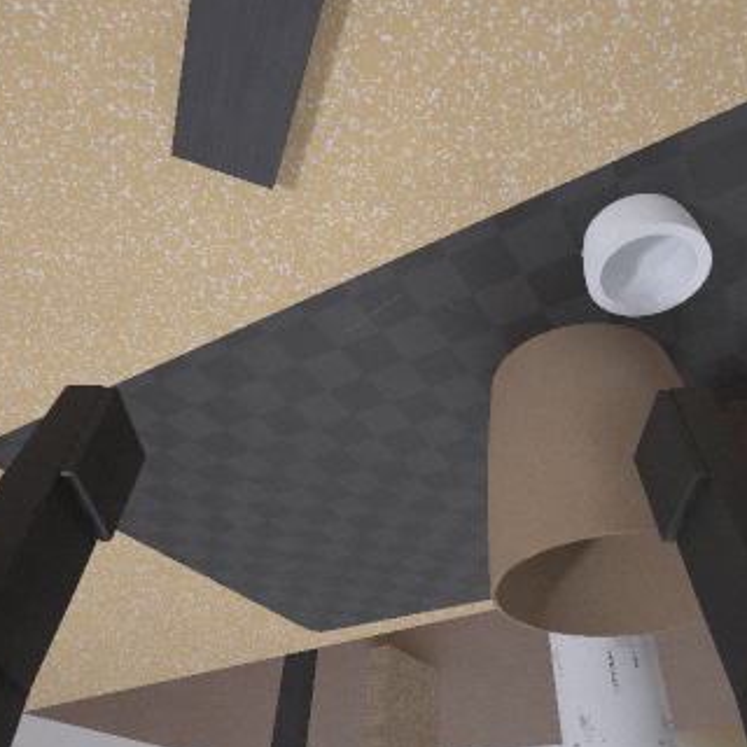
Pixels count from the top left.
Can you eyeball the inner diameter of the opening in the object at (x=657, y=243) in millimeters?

31mm

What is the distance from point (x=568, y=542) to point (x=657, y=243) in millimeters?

107mm

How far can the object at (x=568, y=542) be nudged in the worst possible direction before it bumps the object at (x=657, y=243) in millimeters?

21mm

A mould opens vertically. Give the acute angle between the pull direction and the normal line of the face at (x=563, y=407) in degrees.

86°

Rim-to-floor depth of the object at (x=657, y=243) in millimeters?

15mm

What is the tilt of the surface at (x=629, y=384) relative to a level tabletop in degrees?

85°

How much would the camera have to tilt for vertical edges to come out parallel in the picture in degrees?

41°

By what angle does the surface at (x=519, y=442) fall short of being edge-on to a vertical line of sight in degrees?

4°

